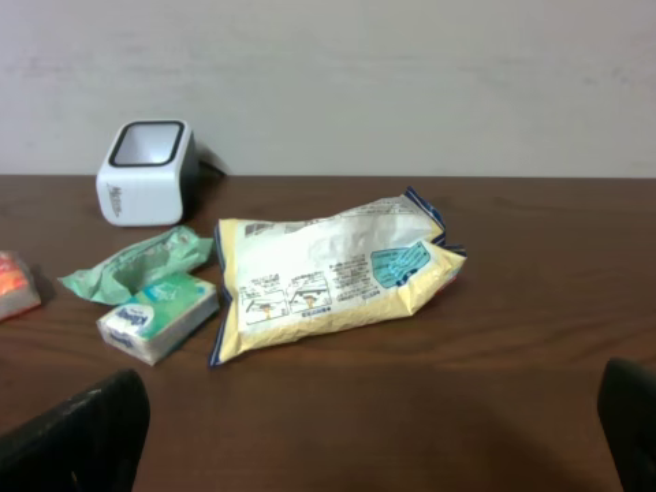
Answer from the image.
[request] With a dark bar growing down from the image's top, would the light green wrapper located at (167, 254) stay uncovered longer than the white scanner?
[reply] yes
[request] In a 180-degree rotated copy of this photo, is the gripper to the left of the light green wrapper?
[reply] yes
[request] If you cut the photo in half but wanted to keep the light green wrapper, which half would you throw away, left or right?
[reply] right
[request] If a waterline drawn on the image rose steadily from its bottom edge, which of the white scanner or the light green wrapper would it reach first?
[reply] the light green wrapper
